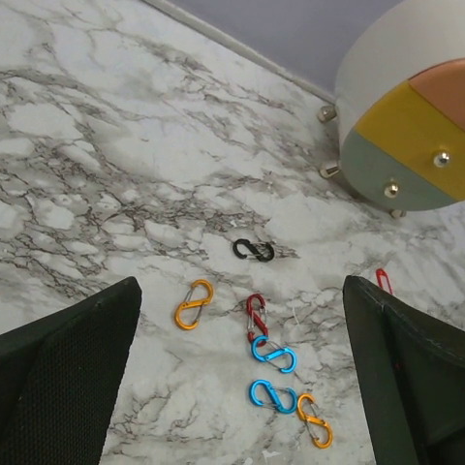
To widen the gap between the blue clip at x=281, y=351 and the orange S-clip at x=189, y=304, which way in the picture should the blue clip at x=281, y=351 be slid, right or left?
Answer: right
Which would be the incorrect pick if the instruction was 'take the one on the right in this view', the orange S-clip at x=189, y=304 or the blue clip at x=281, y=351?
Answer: the orange S-clip
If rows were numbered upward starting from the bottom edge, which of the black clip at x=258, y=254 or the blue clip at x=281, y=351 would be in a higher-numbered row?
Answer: the black clip
